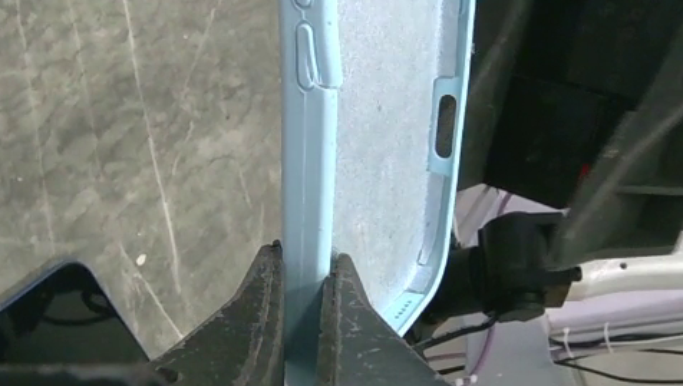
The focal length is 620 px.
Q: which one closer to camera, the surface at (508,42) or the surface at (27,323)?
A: surface at (508,42)
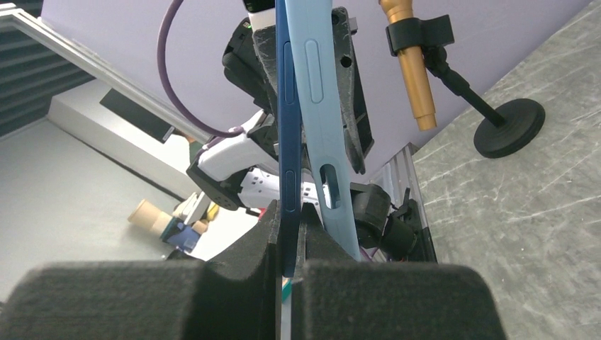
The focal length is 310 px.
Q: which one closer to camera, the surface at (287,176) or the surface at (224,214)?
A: surface at (287,176)
